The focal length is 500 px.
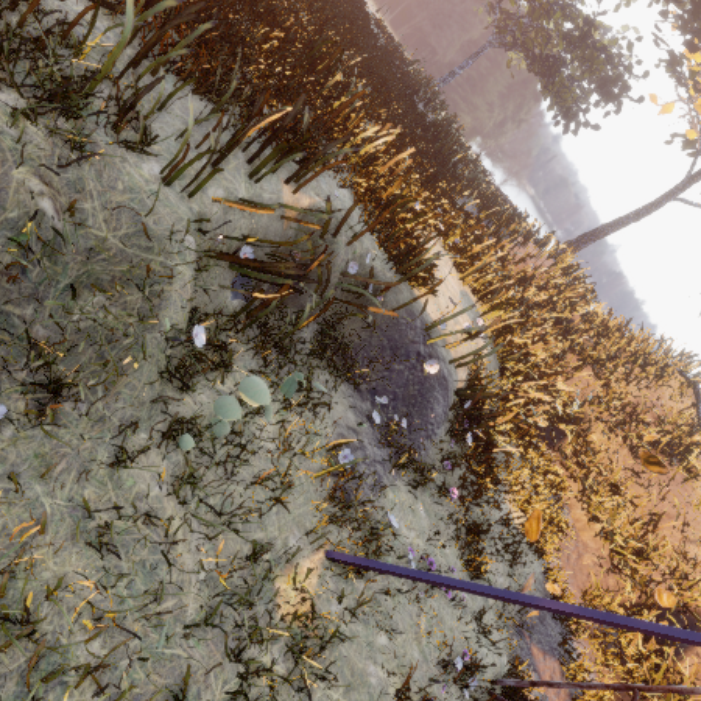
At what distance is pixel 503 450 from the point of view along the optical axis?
1082 cm

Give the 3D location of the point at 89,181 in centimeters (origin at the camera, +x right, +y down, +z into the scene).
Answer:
(-223, -143, 434)

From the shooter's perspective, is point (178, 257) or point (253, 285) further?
point (253, 285)

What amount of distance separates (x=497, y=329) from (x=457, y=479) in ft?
17.6

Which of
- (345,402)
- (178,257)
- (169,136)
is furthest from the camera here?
(345,402)

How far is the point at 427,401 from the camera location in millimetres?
9152

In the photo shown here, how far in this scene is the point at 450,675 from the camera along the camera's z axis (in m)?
6.65

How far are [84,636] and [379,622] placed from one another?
3652mm

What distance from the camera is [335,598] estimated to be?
5607mm

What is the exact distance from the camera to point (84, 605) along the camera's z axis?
3.61m

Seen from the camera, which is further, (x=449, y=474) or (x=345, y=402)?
(x=449, y=474)

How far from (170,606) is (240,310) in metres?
3.71

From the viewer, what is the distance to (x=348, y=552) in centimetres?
581

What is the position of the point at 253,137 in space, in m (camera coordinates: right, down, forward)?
(-1.40, -3.04, 7.33)

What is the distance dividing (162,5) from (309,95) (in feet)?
15.8

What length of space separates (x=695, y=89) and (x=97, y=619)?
37576mm

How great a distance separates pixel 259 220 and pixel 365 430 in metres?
3.61

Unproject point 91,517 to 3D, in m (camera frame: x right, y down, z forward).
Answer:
(-2.08, 1.35, 3.93)

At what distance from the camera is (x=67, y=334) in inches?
167

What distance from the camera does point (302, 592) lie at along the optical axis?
16.1 feet

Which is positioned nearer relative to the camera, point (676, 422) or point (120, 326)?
point (120, 326)

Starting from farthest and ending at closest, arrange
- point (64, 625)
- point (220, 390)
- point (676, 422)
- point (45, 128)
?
point (676, 422) > point (220, 390) > point (45, 128) > point (64, 625)

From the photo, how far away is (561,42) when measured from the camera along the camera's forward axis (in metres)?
29.8
